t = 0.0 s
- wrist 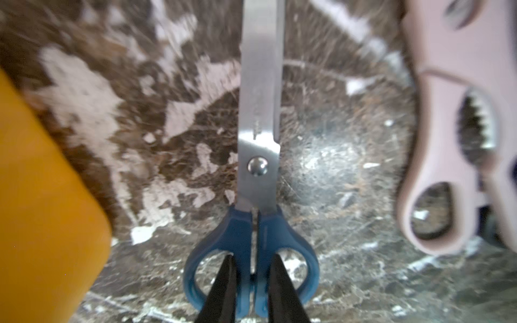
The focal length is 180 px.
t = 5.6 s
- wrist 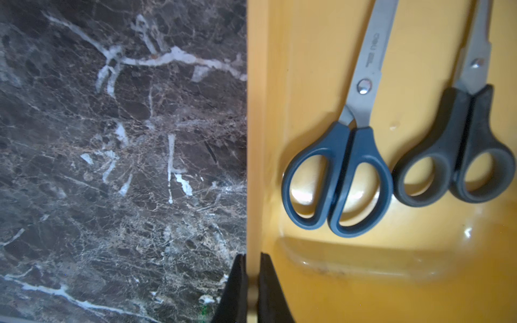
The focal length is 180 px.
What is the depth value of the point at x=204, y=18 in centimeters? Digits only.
10.4
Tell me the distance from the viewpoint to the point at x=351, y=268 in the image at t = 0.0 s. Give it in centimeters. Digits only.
12.2
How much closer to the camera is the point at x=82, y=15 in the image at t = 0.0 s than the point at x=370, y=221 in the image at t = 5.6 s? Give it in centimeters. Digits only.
5.9
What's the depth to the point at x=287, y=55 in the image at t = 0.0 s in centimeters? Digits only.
7.3
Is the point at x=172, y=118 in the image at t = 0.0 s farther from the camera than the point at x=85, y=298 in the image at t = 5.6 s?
no
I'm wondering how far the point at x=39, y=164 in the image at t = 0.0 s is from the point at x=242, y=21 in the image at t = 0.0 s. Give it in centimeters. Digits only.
10.5
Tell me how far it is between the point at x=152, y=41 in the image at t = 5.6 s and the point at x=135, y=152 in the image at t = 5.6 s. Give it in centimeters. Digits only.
7.2
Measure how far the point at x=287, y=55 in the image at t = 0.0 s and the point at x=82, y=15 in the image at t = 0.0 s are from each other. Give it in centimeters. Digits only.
7.9
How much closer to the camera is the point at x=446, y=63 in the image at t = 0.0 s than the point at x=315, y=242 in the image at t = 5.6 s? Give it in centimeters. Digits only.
7.7
